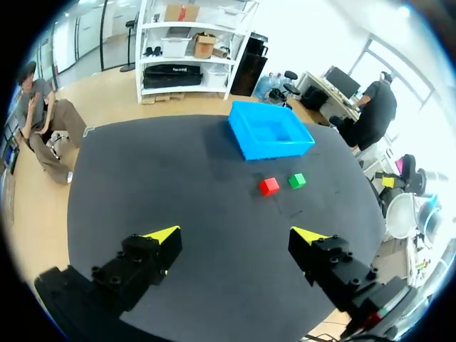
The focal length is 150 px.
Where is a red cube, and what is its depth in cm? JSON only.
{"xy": [269, 186], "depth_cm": 31.8}
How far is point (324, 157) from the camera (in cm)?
51.0
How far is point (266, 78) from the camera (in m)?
1.84
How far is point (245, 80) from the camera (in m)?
1.74
